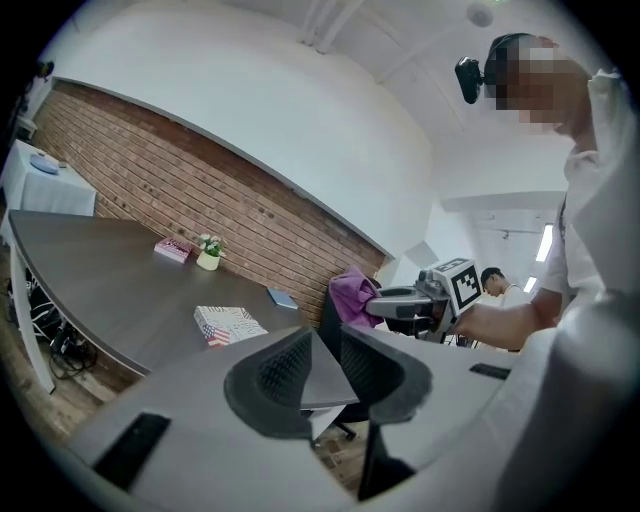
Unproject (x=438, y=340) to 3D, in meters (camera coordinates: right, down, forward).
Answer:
(0.188, 0.143, 0.191)

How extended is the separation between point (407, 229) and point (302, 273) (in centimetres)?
103.2

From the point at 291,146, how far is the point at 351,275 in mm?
929

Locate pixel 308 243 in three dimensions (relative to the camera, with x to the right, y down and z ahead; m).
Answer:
(-0.106, -0.069, 1.075)

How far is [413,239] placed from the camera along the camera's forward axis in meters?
1.210

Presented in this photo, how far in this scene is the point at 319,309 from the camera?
116.6 centimetres

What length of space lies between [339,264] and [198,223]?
1.029 meters

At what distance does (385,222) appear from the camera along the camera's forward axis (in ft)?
3.866

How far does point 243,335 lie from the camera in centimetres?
34.2

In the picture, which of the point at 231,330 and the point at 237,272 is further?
the point at 237,272

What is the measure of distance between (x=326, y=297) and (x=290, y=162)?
0.924 m

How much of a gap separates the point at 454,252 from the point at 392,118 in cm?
167.0

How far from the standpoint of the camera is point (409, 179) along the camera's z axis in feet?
4.164

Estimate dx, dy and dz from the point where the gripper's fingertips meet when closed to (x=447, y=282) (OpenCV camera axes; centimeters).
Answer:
(16.8, -1.2, 6.8)

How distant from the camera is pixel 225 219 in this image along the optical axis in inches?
32.46

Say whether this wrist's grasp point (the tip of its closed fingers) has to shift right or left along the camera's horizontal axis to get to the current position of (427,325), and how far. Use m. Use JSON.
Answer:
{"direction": "right", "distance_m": 0.158}

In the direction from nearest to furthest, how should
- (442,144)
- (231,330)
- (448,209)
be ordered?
(231,330), (448,209), (442,144)

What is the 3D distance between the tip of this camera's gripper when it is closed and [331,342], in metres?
1.007

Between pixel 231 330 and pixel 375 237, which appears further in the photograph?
pixel 375 237

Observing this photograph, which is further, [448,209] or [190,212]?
[448,209]

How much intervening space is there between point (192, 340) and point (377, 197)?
1300mm

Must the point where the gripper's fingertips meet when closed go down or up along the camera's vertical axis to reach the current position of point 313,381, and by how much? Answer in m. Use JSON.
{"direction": "down", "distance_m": 0.296}

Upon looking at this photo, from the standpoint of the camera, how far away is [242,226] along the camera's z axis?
2.872ft

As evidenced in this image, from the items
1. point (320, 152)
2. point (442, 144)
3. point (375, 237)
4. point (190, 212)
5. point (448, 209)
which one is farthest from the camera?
point (442, 144)

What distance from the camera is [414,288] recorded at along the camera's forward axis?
0.253 metres

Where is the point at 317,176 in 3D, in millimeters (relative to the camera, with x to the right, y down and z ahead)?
(-37, -490, 905)

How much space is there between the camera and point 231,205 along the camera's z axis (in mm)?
831
